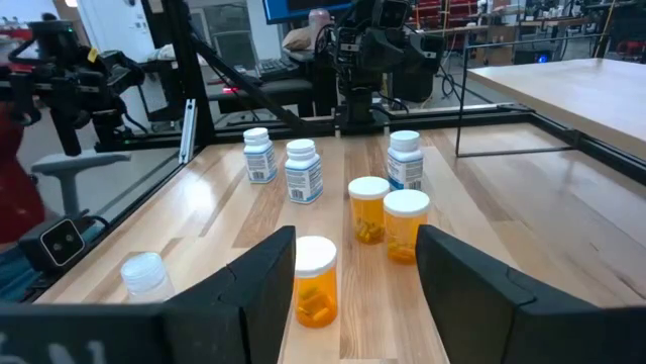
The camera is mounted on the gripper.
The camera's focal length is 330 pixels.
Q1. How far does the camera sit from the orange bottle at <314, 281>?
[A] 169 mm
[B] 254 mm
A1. [B]

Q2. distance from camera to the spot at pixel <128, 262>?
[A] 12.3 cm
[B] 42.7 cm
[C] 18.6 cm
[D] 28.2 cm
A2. [D]

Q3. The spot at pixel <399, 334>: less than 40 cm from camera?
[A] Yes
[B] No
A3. [A]

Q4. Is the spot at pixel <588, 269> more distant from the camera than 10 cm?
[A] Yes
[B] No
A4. [A]

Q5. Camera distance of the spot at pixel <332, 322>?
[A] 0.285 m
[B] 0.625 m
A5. [A]

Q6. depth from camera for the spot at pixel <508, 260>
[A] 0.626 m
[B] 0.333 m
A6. [B]

